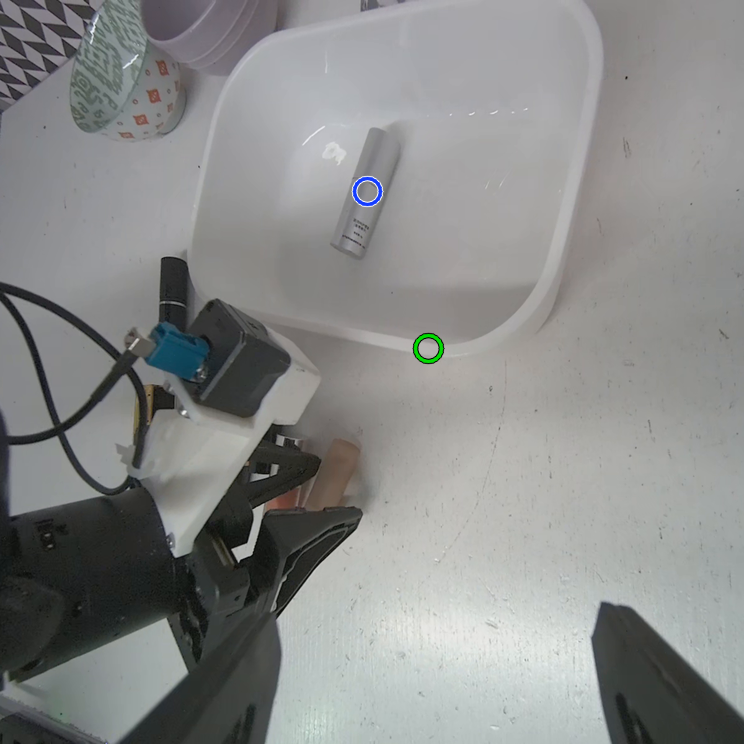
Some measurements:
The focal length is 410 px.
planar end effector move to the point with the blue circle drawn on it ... 0.034 metres to the left and 0.075 metres up
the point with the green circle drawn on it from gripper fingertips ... 0.118 metres
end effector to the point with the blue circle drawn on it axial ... 0.237 metres
